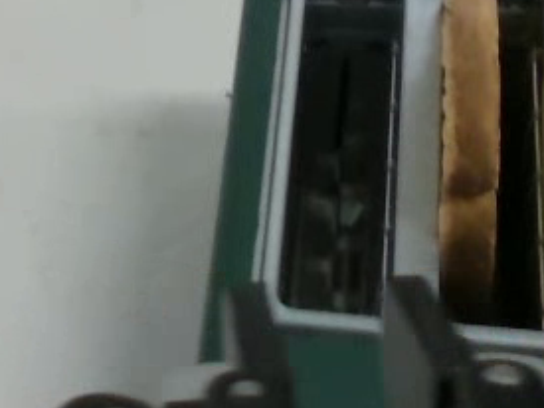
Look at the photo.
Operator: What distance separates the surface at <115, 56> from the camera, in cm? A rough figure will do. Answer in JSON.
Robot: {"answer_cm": 61}
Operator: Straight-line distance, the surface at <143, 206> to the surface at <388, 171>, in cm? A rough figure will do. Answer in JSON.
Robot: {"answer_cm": 19}
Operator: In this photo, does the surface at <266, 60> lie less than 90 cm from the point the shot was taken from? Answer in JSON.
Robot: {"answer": true}
